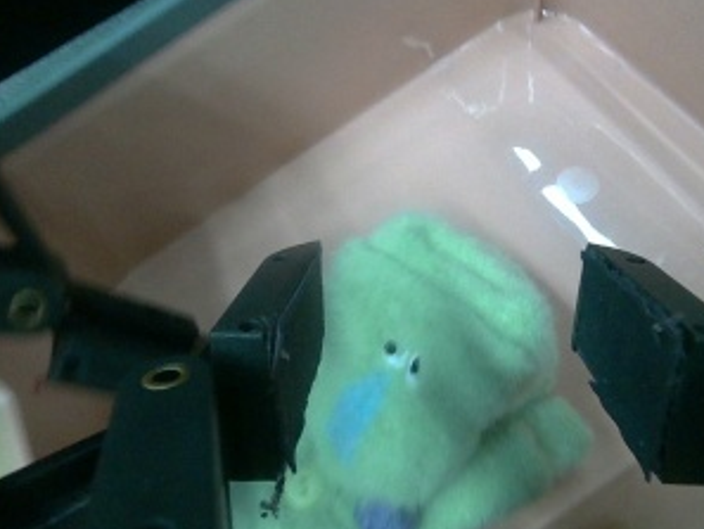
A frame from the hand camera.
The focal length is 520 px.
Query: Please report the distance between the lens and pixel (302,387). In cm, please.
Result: 8.7 cm
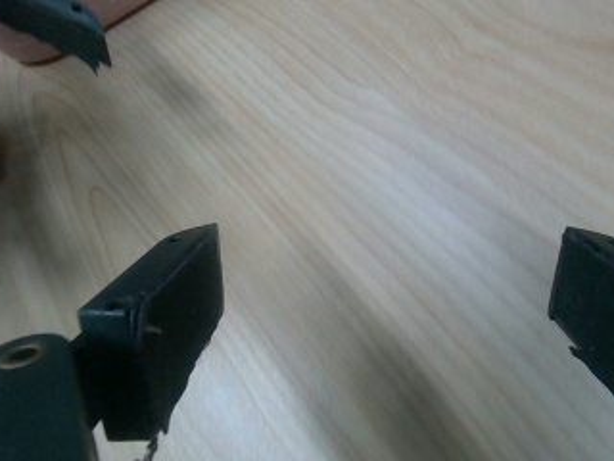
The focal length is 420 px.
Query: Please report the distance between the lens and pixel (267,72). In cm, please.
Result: 21.7 cm
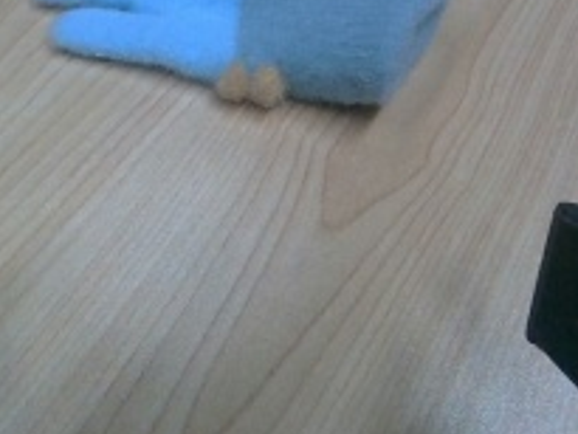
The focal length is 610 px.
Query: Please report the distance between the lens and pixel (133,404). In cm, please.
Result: 11.6 cm
